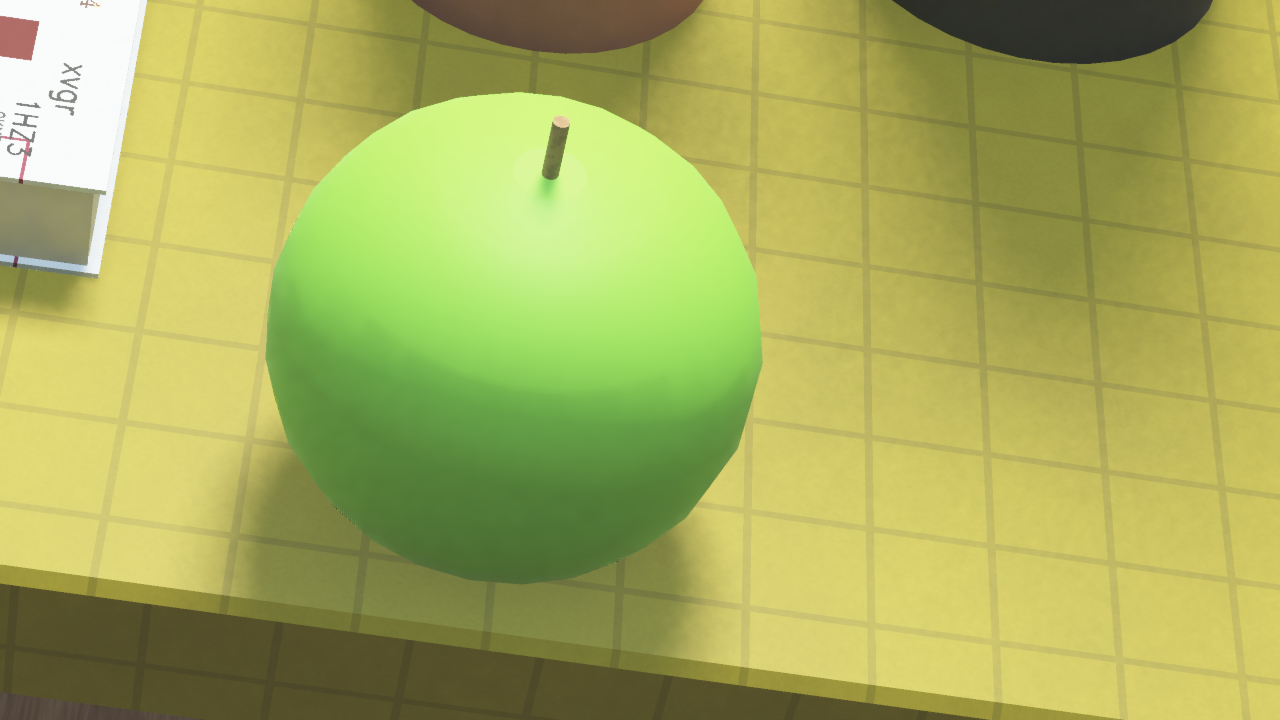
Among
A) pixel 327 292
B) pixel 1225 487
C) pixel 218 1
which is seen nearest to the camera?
pixel 327 292

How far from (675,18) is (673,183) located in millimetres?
124

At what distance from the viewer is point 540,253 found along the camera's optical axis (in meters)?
0.489

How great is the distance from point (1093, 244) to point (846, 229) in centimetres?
4.4

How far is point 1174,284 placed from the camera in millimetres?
605

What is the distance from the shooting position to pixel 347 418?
1.626 feet

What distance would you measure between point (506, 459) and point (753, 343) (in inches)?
1.75

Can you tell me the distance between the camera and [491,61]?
614mm

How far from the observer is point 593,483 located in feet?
1.622

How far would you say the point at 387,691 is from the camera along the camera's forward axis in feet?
1.753

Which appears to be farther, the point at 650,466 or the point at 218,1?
the point at 218,1

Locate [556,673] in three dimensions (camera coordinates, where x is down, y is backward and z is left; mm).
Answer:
(47, -530, 13)

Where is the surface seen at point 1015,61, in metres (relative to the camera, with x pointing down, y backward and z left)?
(-0.054, -0.639, -0.068)

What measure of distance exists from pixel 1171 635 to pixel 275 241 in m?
0.158

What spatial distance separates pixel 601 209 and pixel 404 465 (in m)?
0.045

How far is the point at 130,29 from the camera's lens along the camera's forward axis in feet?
1.883

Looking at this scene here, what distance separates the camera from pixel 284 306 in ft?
1.660

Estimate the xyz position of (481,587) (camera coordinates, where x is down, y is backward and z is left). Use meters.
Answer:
(0.034, -0.532, 0.024)

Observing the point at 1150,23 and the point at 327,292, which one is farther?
the point at 1150,23

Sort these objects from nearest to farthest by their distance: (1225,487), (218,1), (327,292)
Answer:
1. (327,292)
2. (1225,487)
3. (218,1)

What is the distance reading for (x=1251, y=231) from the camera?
24.33 inches

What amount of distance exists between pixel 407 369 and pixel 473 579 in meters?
0.042
